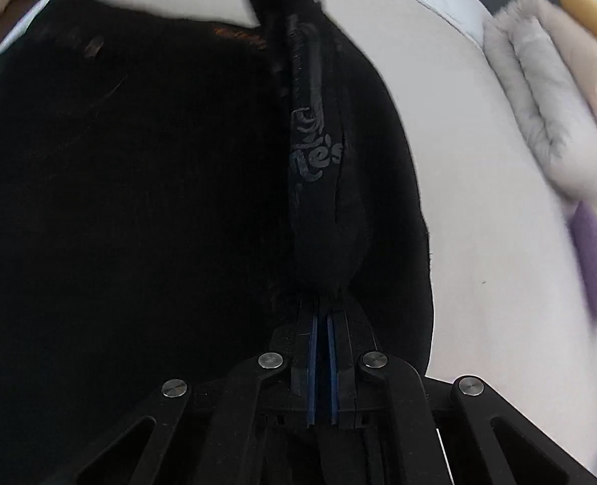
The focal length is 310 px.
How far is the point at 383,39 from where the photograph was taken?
487 millimetres

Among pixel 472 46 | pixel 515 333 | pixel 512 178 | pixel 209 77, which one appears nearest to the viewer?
pixel 209 77

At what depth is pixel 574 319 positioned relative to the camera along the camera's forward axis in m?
0.53

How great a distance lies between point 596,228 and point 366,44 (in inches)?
32.84

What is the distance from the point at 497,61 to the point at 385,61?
71.2 centimetres

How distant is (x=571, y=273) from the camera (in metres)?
0.59

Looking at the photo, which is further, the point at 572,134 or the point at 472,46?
the point at 472,46

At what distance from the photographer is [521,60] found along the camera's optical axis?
0.70 metres

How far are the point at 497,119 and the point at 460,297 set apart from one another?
1.838 ft

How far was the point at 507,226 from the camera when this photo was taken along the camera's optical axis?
1.509 feet

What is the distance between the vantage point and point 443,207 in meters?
0.39

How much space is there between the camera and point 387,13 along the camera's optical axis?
546mm

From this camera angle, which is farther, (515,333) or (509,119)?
(509,119)

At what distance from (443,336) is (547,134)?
731 mm

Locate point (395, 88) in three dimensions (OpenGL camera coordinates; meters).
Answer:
(0.151, 0.244, -0.436)

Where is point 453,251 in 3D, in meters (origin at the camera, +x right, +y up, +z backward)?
(0.197, -0.013, -0.365)

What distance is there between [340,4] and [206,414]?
25.03 inches

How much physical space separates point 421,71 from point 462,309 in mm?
446

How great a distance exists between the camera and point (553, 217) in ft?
2.04

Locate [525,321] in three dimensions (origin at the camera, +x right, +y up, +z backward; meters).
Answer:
(0.367, -0.136, -0.403)

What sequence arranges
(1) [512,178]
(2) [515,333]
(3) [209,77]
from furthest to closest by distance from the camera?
(1) [512,178] → (2) [515,333] → (3) [209,77]

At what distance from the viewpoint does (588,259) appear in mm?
611

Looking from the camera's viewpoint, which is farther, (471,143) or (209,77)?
(471,143)
